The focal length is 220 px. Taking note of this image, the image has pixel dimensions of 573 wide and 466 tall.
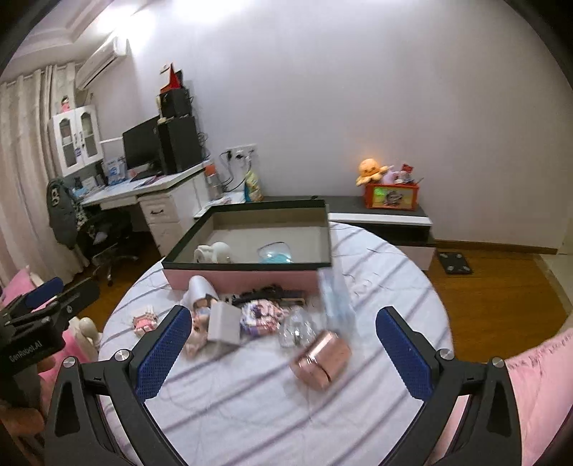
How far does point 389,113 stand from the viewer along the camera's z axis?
3.574ft

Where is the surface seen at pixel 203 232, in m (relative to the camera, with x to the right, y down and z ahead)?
(-0.181, -0.032, 0.485)

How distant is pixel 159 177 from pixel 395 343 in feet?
5.17

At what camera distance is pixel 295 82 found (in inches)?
44.03

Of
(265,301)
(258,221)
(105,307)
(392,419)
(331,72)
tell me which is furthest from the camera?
(105,307)

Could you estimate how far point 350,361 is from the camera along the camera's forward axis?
22.3 centimetres

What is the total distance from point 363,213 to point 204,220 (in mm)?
979

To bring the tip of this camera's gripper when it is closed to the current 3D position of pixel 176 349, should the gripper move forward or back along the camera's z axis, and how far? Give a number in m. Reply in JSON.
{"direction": "back", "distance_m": 0.042}

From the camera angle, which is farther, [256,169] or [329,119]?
[256,169]

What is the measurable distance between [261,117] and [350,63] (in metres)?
0.70

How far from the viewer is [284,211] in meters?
0.51

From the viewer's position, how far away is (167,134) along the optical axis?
1.14m

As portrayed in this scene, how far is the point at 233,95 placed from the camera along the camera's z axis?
1.23m

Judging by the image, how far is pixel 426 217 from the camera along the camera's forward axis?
1103 millimetres

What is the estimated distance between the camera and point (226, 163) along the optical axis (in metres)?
1.52

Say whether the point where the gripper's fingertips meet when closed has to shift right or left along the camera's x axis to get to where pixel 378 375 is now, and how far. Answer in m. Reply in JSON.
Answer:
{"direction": "right", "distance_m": 0.107}

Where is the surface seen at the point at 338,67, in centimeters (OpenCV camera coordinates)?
(34.9, -110.4, 100.4)

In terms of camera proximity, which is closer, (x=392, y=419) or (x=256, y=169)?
(x=392, y=419)

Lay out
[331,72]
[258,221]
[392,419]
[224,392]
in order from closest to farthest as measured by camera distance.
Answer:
[392,419] < [224,392] < [258,221] < [331,72]

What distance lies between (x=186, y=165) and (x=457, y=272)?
202.8 cm

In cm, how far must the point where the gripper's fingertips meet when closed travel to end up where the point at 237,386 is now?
15.6

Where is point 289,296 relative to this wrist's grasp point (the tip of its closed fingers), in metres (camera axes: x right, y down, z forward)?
(0.009, 0.035, 0.182)

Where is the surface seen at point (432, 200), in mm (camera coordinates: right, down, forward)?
(1088, -330, 1304)

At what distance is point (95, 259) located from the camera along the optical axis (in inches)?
63.34

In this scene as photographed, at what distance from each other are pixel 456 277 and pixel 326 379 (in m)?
1.52

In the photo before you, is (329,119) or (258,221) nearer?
(258,221)
